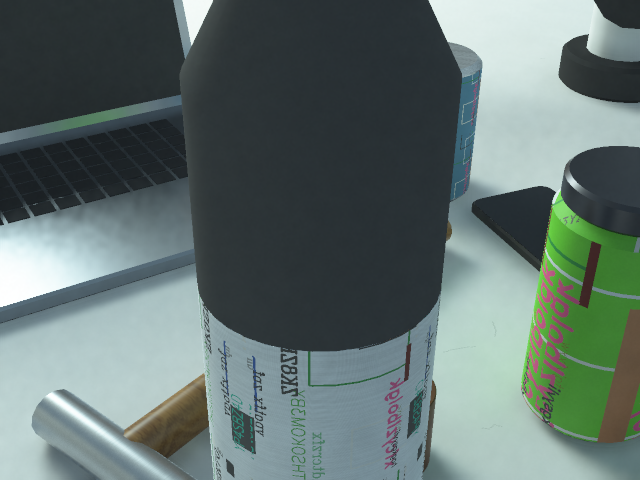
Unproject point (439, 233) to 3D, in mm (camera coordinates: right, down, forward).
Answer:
(39, -2, 275)

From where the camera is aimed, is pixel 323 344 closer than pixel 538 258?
Yes

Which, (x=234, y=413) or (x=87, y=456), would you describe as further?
(x=87, y=456)

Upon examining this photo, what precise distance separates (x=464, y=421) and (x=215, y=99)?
284 millimetres

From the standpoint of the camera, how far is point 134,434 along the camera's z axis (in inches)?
16.48

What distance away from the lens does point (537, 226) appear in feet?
2.040

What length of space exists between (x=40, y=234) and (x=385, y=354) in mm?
391

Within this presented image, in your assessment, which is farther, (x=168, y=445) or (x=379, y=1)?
(x=168, y=445)

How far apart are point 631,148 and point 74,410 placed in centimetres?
30.9

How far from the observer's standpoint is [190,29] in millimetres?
1019

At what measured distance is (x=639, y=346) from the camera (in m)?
0.409

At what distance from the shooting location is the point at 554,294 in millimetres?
420

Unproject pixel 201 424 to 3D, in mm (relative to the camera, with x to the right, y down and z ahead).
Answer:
(-61, 95, 440)

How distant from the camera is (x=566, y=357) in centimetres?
42.6

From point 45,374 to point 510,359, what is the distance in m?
0.273

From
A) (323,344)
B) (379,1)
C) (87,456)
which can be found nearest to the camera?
(379,1)

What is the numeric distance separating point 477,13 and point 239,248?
89.7 centimetres

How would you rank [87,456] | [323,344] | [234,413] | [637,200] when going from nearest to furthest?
1. [323,344]
2. [234,413]
3. [637,200]
4. [87,456]

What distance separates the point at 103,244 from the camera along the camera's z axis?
59.0 cm

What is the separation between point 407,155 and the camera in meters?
0.243

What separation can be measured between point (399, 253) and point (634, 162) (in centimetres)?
20.3

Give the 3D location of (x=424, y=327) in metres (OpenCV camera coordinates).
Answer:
(0.035, 0.030, 0.289)

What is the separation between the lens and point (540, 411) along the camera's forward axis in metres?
0.455
